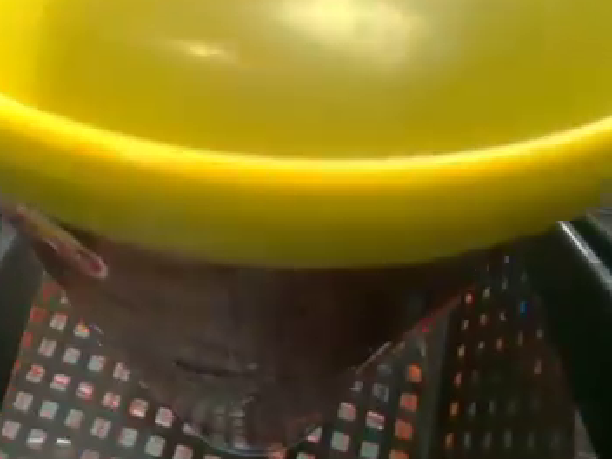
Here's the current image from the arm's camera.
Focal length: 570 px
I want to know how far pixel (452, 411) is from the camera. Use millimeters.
The camera is 218 mm from pixel (452, 411).
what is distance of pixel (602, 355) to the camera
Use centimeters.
Roughly 9.9 cm from the viewpoint.
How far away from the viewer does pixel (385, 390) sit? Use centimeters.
Somewhere near 22.7 cm.
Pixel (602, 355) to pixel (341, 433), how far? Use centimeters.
Close to 13.7 cm.
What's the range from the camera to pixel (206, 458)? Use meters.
It's roughly 0.210 m from the lens.
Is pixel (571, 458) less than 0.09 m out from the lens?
no
